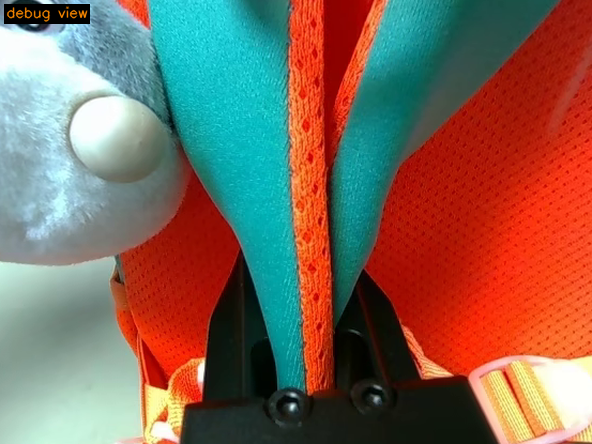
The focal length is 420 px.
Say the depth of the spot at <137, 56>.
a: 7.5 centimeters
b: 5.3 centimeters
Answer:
a
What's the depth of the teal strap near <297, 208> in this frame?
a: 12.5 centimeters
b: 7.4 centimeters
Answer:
b
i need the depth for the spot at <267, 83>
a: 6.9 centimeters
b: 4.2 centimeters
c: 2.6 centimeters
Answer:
a
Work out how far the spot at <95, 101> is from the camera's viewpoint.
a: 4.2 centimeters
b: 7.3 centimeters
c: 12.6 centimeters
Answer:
b
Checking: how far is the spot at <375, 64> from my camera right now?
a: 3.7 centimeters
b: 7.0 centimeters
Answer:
b
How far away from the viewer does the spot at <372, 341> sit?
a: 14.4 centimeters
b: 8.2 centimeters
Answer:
b
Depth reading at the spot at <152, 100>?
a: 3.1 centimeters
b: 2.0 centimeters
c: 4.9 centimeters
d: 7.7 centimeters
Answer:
d
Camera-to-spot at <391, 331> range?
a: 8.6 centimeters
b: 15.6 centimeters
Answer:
a
